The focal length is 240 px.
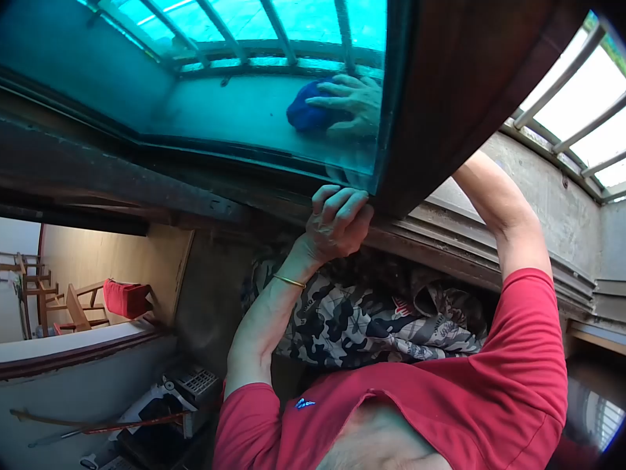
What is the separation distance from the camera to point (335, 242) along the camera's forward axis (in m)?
0.32

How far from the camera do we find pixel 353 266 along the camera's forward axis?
51.4 cm

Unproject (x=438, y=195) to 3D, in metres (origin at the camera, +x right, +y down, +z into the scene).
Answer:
(0.199, -0.062, 0.341)

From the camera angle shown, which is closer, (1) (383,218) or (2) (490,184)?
(2) (490,184)

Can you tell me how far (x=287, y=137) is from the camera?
377 mm

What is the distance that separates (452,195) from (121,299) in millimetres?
1806

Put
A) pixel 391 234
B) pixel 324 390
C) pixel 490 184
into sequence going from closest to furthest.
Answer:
pixel 490 184 < pixel 324 390 < pixel 391 234

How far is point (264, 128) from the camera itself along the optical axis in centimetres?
40.6

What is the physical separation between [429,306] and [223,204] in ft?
1.27

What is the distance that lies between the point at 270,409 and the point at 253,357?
0.302 ft

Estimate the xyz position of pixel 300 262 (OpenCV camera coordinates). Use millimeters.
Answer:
(-19, 42, 377)

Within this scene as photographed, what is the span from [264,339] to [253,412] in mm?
125

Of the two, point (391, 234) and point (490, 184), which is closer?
point (490, 184)

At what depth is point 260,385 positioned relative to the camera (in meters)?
0.27

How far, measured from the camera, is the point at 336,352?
0.45 meters

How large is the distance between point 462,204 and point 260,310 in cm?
36.0

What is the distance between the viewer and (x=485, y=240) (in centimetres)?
31.4

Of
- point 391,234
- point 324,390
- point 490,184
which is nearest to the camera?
point 490,184

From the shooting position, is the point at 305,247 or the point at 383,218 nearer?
the point at 383,218

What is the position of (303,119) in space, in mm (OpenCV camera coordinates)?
(-14, -186, 360)

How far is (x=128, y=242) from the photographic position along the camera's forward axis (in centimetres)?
154.5

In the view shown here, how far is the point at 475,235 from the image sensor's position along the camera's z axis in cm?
31.9

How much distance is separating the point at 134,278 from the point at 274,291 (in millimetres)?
1838
